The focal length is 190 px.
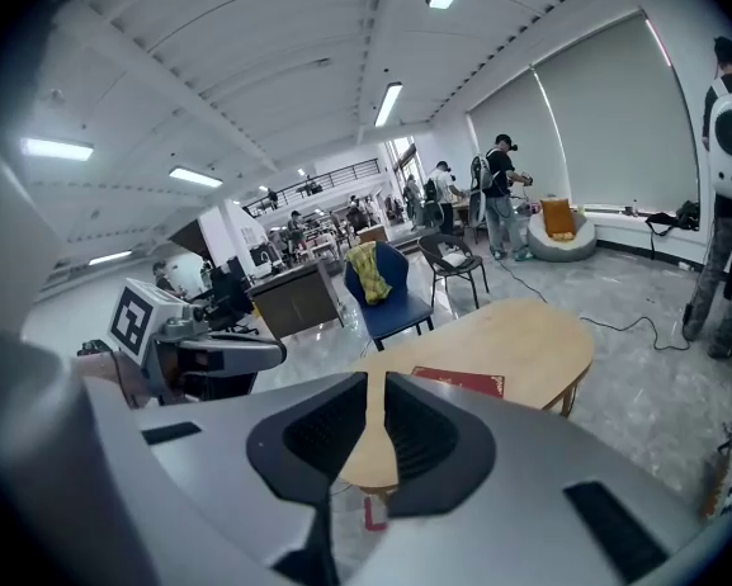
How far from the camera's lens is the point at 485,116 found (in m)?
2.05

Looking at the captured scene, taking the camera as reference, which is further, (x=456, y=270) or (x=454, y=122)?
(x=454, y=122)

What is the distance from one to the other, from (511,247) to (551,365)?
207.9cm

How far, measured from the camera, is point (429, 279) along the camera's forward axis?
7.766 feet

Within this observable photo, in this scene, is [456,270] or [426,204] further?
[426,204]

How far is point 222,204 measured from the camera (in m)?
3.40

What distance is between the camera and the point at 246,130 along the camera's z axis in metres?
1.93

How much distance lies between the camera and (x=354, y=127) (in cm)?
291.6

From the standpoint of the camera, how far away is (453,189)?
2.54 m

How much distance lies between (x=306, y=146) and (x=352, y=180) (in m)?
1.33

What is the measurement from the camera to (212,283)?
2.43 m

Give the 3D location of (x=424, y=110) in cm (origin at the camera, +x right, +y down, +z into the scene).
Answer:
(107.1, -352.0, 270.3)

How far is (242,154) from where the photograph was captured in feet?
8.18

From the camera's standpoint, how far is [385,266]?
122.6 centimetres

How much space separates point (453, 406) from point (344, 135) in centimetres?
442.8

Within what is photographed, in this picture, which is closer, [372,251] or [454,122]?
[372,251]

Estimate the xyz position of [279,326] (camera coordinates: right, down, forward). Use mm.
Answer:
(-903, 355, 1928)

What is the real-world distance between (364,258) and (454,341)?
741 mm

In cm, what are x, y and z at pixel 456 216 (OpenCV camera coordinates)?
(162.5, -139.0, 309.1)

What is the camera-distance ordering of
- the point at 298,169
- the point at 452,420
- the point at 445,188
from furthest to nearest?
the point at 298,169, the point at 445,188, the point at 452,420

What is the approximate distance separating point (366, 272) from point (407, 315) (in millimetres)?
377

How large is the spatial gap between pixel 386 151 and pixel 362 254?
4.32 m

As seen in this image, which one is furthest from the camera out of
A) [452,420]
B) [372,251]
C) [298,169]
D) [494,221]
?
[298,169]
